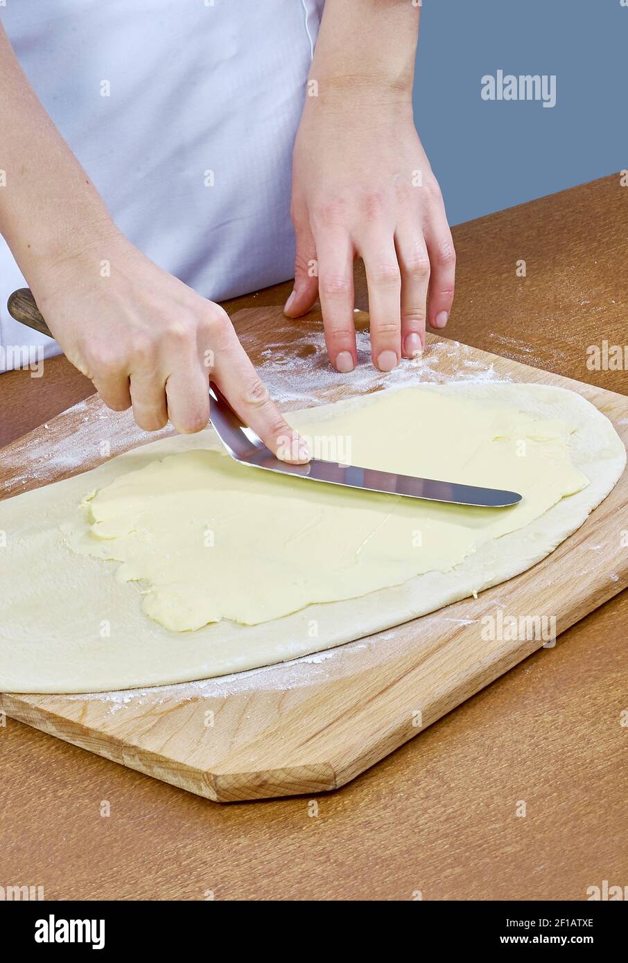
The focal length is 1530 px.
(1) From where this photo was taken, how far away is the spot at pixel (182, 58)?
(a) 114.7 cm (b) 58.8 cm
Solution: a
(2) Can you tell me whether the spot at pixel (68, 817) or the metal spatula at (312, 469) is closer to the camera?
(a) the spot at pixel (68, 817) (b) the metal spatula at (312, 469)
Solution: a
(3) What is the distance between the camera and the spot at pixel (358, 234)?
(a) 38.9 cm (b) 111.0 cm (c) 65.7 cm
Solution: b
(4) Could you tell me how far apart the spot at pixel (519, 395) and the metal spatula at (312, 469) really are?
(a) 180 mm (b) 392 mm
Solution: a
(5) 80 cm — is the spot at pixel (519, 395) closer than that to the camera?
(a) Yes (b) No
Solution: b
